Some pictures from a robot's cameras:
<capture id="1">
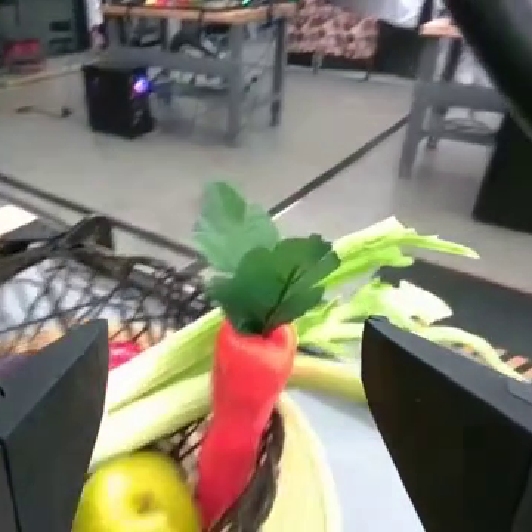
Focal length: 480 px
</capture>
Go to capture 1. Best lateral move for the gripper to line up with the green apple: left.
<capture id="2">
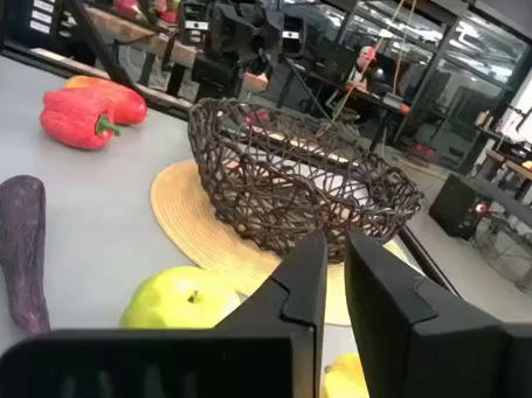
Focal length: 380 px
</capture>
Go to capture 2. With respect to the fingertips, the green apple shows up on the left side of the frame.
